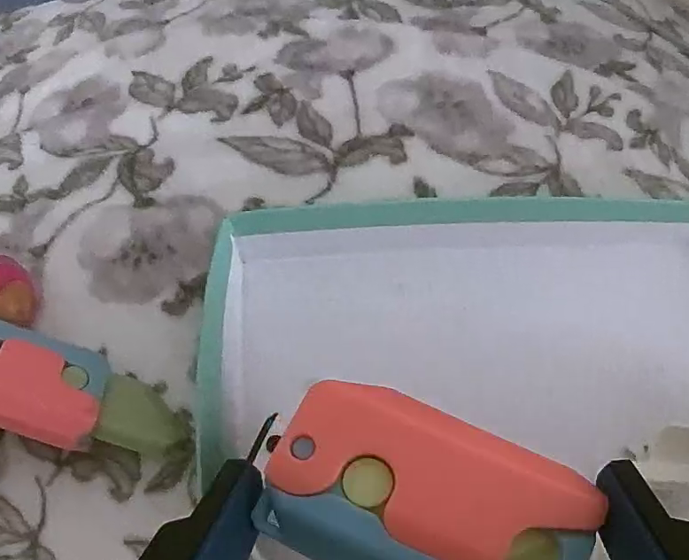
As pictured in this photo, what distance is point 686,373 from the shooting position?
0.200 metres

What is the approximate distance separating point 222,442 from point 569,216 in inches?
6.58

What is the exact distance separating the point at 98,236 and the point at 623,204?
9.49 inches

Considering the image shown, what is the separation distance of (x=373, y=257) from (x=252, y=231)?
0.171 feet

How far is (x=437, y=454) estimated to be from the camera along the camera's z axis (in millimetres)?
102

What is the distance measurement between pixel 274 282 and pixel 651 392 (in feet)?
0.538

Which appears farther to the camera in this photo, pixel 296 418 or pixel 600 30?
pixel 600 30

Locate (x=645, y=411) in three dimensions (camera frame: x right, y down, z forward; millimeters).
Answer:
(121, 53, 192)

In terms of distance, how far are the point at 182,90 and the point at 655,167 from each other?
0.273 m

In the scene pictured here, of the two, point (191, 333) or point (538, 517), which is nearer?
point (538, 517)

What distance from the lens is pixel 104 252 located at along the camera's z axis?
238 millimetres

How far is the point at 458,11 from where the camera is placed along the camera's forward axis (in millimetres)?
341

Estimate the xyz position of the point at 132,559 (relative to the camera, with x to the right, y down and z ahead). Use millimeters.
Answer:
(-82, 99, 171)

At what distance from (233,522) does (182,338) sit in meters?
0.134

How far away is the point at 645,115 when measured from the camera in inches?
11.37

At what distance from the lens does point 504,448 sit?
10.3cm

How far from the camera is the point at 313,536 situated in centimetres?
10.0

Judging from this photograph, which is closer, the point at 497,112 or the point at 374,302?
the point at 374,302

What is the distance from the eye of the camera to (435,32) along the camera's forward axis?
31.8 cm

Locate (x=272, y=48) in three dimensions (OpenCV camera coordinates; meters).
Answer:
(-0.048, -0.143, 0.314)

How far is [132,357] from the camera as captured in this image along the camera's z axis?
0.695 feet

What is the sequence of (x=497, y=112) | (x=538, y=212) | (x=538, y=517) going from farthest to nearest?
1. (x=497, y=112)
2. (x=538, y=212)
3. (x=538, y=517)

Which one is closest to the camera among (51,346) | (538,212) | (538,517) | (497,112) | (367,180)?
(538,517)
